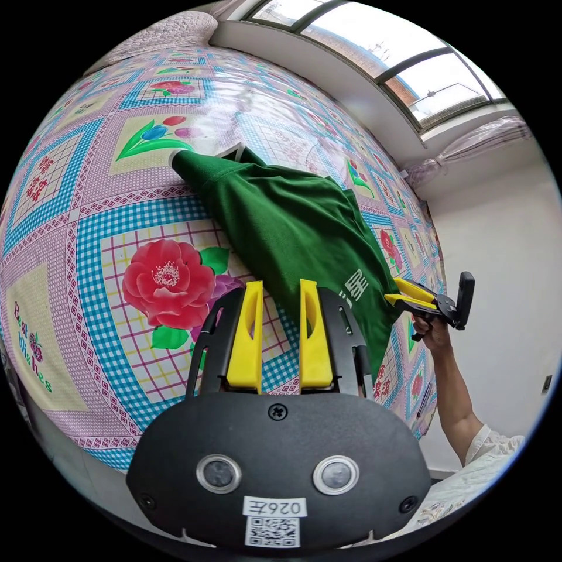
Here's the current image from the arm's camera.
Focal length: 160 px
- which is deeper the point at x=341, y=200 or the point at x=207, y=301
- the point at x=341, y=200
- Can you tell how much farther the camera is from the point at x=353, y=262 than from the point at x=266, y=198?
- 5.7cm
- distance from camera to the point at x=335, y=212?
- 25.1cm
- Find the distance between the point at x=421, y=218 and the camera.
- 102.3cm
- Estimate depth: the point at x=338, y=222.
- 24.0cm
